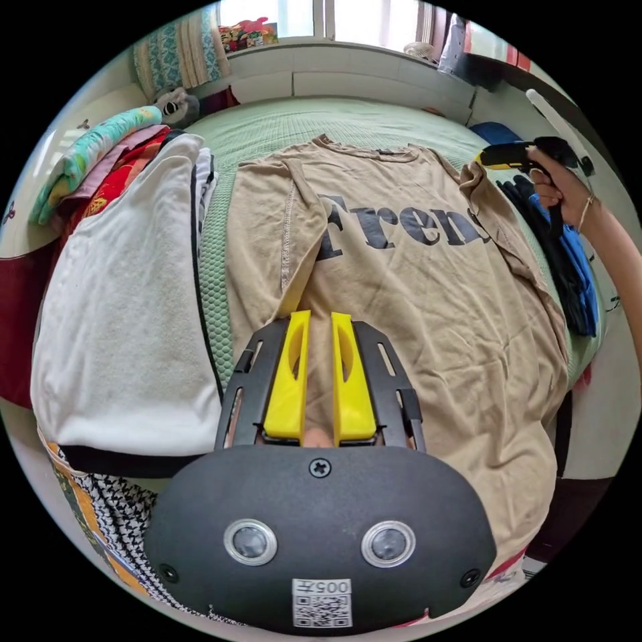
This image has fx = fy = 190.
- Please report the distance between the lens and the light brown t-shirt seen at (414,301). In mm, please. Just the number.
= 179
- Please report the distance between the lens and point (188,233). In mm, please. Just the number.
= 124
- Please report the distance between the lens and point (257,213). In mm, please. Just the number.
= 197
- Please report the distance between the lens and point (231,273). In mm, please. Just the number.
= 175
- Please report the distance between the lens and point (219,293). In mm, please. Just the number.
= 173
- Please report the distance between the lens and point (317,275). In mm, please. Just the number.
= 182
